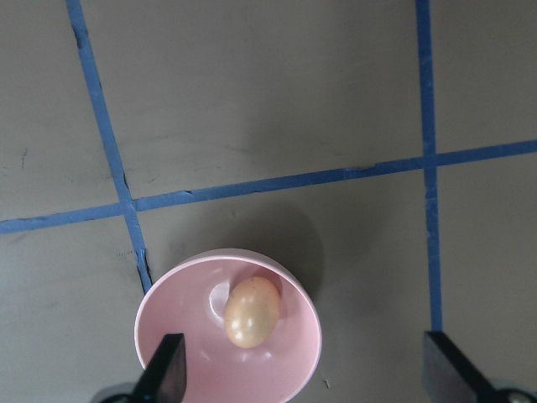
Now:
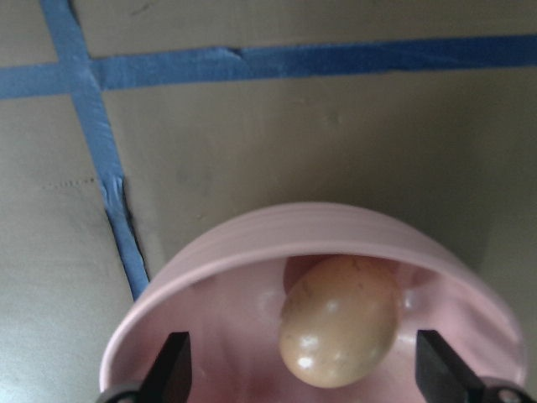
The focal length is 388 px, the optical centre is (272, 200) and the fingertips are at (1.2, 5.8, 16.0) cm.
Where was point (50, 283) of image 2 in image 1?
[109, 308]
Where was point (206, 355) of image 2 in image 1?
[193, 346]
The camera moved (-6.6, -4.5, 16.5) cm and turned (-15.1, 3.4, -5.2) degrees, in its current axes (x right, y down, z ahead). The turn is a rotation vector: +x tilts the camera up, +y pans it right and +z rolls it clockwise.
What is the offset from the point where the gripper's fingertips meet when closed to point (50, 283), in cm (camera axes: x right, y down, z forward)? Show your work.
In image 1: (109, 308)
Lens distortion: small
Without the rotation = (109, 308) rotated by (15.1, -3.4, 5.2) degrees = (82, 189)
Disparity in y = 189 - 283 = -94 px
Pixels from centre = 189 - 200 = -11 px
Depth = (focal length × move down - pixels from centre × move ahead) / disparity = (388 × (-4.5) - (-11) × 16.5) / (-94) = (-1746 - (-181.5)) / (-94) = -1564.5 / (-94) = 16.6 cm
Right of the camera = (x - centre x) × depth / focal length = (50 - 272) × 16.6 / 388 = -9.5 cm
Down from the camera = (y - centre y) × depth / focal length = (283 - 200) × 16.6 / 388 = 3.6 cm
Offset = (right, down, depth) - fingertips = (-9.5, 3.6, 16.6) - (1.2, 5.8, 16.0) = (-10.7, -2.2, 0.6) cm
Is that point where the fingertips would close? no
